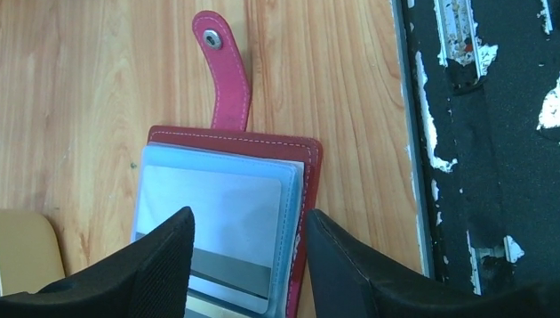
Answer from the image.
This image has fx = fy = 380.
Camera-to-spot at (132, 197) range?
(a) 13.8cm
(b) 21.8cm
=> (b)
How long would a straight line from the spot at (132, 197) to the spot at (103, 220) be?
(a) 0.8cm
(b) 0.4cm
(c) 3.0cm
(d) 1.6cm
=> (c)
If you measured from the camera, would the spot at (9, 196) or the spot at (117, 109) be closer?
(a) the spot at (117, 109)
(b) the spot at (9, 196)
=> (a)
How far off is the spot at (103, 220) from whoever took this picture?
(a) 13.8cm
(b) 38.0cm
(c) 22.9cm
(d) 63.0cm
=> (c)
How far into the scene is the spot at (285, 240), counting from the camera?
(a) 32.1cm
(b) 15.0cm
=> (b)
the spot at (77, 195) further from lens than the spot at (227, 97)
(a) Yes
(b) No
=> (a)
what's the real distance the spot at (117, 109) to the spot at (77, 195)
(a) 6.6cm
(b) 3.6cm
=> (a)
